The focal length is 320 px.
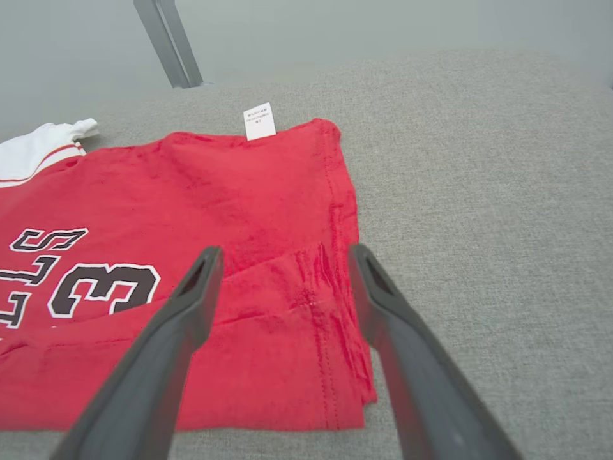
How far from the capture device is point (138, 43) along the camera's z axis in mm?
634

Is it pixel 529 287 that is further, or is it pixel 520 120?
pixel 520 120

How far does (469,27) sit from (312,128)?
0.591 metres

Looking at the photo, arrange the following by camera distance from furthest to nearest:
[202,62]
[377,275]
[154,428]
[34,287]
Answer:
[202,62] → [34,287] → [377,275] → [154,428]

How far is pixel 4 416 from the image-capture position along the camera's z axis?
16.4 centimetres

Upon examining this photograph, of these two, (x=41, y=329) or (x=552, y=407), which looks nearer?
(x=552, y=407)

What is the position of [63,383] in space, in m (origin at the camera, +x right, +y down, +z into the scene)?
(-0.144, 0.092, 0.171)

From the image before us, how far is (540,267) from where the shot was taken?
198 mm

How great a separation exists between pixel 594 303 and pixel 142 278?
275 mm

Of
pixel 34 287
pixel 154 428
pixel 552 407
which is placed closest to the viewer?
pixel 154 428

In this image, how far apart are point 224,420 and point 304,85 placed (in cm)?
33.5

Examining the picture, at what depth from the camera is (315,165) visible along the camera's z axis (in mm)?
250

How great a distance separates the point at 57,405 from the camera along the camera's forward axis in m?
0.167

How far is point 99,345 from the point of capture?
0.576 feet

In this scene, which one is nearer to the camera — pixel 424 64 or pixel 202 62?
pixel 424 64

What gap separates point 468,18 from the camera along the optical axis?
2.097ft

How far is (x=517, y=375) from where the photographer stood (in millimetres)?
166

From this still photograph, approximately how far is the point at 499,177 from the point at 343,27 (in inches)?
21.52

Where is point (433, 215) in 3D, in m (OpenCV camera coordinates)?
(0.087, -0.010, 0.226)

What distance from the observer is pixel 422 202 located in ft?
0.767

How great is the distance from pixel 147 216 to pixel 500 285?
0.827 feet

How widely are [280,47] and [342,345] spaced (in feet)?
2.210

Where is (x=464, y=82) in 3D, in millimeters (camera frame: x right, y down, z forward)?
(159, -148, 330)
